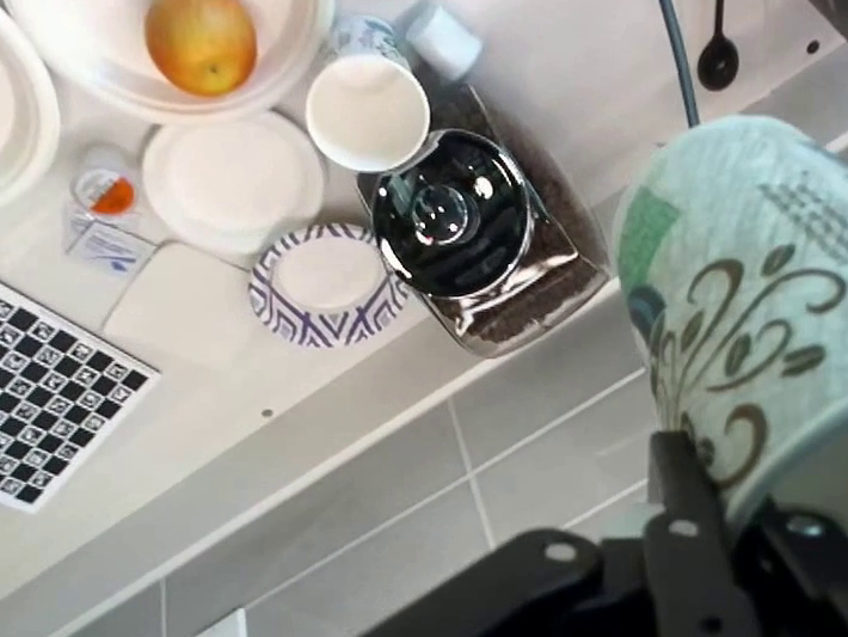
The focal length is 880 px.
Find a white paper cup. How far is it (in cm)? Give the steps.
Pixel: (368, 103)
Edge pixels: (318, 77), (429, 117)
Span in pixels = √((429 - 318)² + (117 - 77)²) = 118 px
Physical span ≈ 8.3 cm
Distance from the camera = focal length · physical span / span in pixels = 880 · 8.3 / 118 = 61.9 cm
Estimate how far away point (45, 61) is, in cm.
65.8
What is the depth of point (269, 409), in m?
1.00
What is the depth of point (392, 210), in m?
0.70
